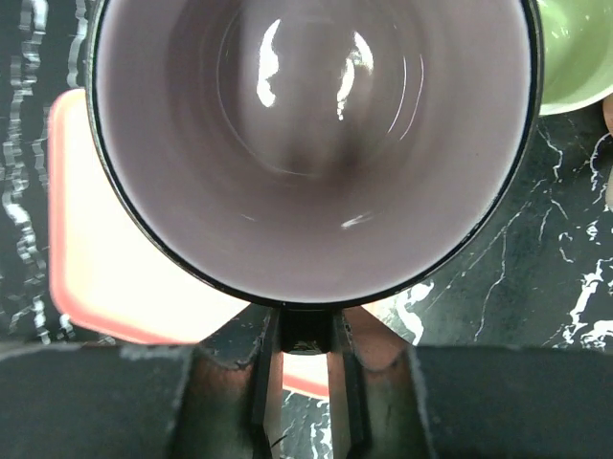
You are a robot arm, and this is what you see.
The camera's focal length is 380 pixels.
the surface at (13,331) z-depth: 40.3 cm
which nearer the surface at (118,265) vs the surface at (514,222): the surface at (514,222)
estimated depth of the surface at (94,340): 38.0 cm
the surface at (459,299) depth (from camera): 29.0 cm
